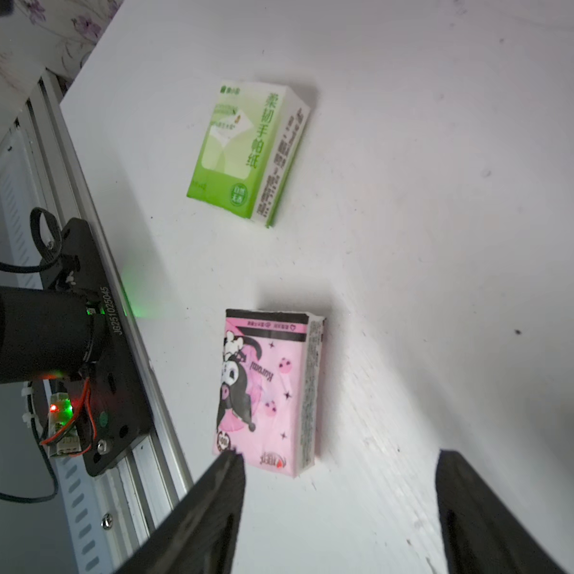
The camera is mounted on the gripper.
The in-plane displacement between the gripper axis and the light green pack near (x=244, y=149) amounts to 5.0 centimeters to the left and 7.1 centimeters up.
